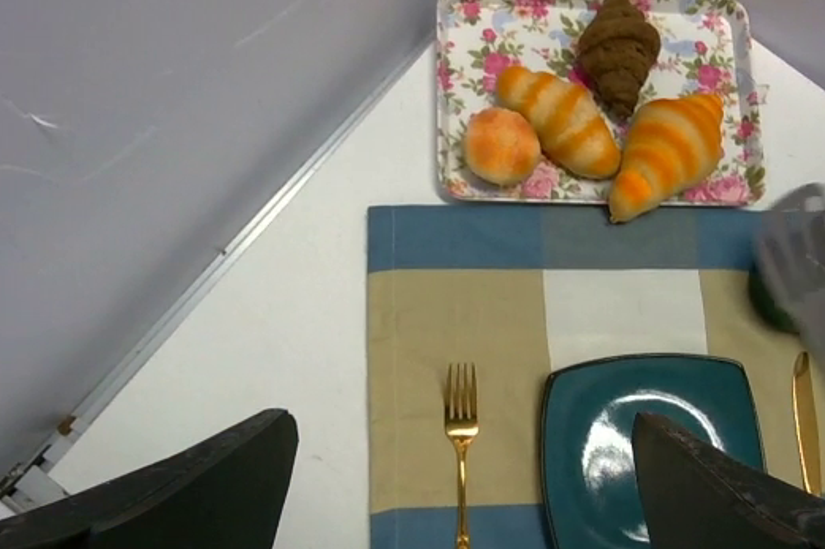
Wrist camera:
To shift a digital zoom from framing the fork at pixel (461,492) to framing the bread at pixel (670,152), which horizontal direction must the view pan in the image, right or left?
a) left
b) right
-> b
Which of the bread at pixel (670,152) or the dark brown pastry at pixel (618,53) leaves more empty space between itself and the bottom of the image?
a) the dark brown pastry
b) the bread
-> a
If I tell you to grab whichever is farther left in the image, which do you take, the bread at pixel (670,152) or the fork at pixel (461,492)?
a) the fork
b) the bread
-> a
